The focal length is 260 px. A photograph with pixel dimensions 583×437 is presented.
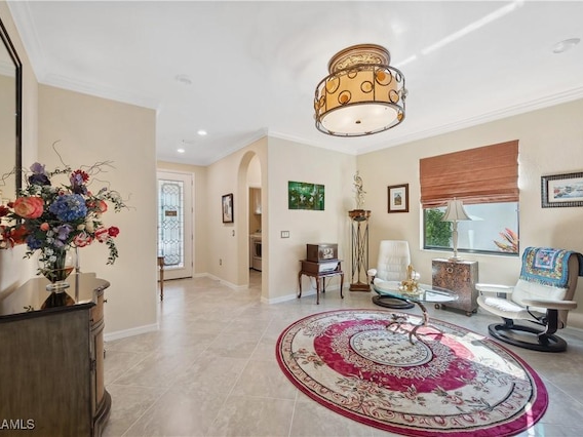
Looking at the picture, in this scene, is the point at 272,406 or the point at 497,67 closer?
the point at 272,406

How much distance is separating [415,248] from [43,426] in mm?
4637

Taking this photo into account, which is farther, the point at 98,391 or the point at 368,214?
the point at 368,214

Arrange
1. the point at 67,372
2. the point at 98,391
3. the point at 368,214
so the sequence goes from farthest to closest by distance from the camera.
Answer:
the point at 368,214
the point at 98,391
the point at 67,372

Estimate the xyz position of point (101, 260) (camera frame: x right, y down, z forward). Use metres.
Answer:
(-2.10, 0.46, 2.90)

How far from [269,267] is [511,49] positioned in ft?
12.4

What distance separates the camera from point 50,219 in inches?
60.7

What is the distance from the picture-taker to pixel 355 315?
3.67 metres

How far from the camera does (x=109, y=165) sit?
9.62 feet

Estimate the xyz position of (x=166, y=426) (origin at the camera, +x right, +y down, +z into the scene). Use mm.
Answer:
(-809, 1350, 1701)

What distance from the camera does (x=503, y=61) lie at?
97.2 inches

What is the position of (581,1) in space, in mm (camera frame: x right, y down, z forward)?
(2023, -1514, 1813)

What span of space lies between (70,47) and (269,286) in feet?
11.8

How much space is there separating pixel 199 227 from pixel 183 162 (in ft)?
5.15

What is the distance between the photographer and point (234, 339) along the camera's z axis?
117 inches

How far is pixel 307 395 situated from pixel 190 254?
16.4ft

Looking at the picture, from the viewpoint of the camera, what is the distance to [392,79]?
6.46ft

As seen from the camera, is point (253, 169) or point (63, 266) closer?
point (63, 266)

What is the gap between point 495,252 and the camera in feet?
12.0

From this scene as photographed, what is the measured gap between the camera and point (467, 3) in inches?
71.3

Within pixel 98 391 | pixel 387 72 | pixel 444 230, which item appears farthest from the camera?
pixel 444 230

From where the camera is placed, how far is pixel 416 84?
9.45 feet

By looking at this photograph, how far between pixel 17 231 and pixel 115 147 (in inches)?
70.9
